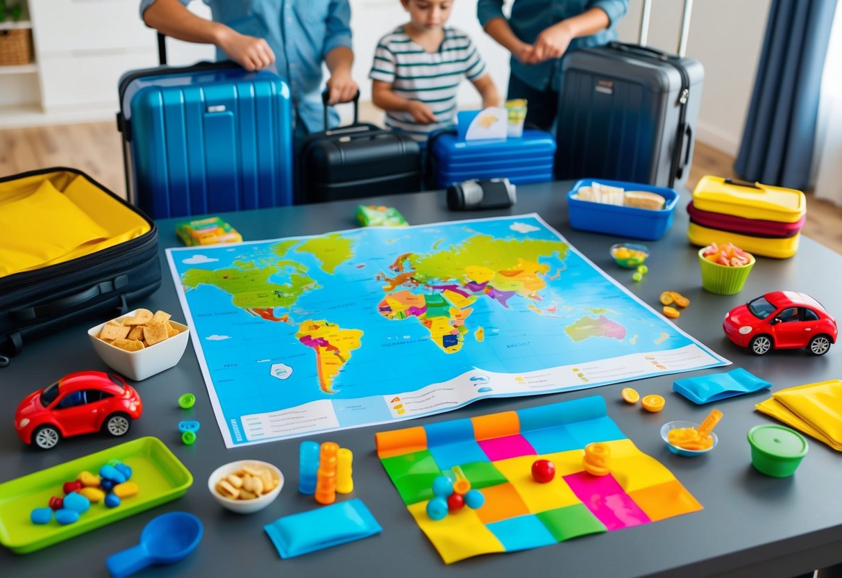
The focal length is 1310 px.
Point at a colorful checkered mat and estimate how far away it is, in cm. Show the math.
Position in the image: (514, 482)
Edge pixels: (386, 469), (688, 492)
Size in the image = √((688 − 386)² + (492 − 469)²) = 303 px
Physical size ≈ 44.9 cm
Depth = focal length × physical size / size in the image = 1310 × 44.9 / 303 = 194.1 cm
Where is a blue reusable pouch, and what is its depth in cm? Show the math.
Position in the image: (321, 529)
Edge pixels: (270, 538), (373, 517)
Size in the image = √((373 − 270)² + (538 − 517)²) = 105 px
Physical size ≈ 14.7 cm
Depth = focal length × physical size / size in the image = 1310 × 14.7 / 105 = 183.4 cm
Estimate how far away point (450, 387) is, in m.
2.115
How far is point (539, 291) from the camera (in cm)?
241.2
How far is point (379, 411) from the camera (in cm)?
206.0
